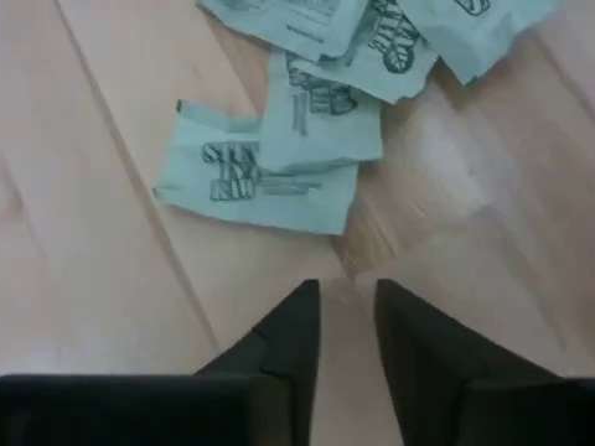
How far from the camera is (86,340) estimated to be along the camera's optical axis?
0.130 metres

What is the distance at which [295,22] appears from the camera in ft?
0.401

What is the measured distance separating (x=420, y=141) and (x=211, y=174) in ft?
0.207

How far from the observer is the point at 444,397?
64mm

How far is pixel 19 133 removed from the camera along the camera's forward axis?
0.147 meters

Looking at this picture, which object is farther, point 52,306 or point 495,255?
point 52,306

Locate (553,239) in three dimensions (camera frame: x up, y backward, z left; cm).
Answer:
(-0.4, -10.1, -6.6)

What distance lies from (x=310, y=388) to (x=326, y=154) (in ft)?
0.213

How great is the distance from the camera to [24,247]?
0.141m

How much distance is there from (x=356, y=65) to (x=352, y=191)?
3.7 cm

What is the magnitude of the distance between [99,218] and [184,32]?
0.223ft

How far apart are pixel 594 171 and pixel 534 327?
0.141ft

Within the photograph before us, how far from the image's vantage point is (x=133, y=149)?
0.441 feet

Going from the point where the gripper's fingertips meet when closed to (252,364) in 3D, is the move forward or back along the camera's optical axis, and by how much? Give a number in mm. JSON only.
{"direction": "back", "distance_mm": 47}

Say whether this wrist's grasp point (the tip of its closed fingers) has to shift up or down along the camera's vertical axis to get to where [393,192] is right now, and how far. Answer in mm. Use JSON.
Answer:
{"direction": "up", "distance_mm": 27}

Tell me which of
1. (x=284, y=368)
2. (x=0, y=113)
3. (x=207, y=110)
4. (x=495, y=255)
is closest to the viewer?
(x=284, y=368)

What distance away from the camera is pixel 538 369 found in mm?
61

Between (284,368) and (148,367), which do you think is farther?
(148,367)

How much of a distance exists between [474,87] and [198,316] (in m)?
0.103

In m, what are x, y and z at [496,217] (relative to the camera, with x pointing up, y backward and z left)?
(0.001, -0.105, -0.053)

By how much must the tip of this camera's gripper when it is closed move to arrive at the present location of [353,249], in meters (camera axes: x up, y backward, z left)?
(0.012, -0.004, -0.002)

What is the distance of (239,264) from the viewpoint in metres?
0.120

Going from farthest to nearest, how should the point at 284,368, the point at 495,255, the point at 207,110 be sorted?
the point at 207,110 → the point at 495,255 → the point at 284,368

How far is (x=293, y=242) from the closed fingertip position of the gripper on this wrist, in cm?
2.2

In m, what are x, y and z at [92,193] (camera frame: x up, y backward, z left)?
(0.010, -0.136, 0.068)

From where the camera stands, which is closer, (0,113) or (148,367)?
(148,367)

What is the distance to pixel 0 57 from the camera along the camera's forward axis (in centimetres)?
15.4
